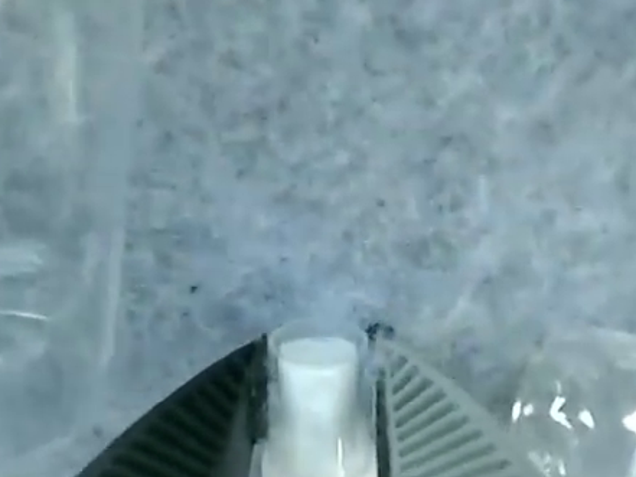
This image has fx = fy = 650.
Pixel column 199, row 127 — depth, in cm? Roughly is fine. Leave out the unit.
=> 10
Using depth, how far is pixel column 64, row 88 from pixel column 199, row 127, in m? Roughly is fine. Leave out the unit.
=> 0.02
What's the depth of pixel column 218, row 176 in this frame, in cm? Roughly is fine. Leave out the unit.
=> 11
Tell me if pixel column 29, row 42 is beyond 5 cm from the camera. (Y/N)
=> Y
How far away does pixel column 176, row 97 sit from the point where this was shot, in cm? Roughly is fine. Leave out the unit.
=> 10
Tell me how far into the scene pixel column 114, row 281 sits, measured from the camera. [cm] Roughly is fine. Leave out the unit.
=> 12
